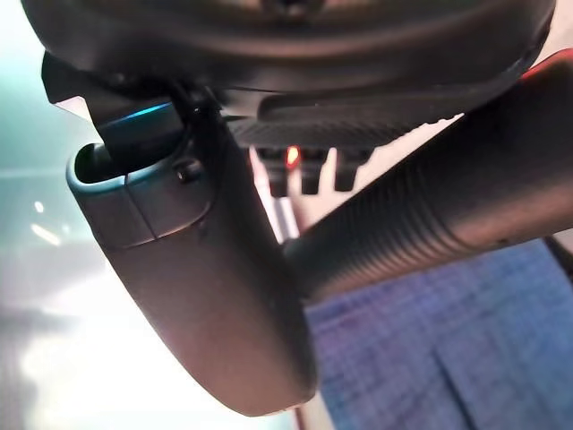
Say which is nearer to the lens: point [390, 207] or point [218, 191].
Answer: Point [218, 191].
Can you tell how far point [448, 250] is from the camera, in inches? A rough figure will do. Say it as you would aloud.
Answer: Five inches.
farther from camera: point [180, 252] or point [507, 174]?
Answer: Point [507, 174].
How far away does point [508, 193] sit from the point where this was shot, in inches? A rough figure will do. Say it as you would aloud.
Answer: Four inches.
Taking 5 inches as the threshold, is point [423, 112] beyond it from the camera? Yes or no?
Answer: No.
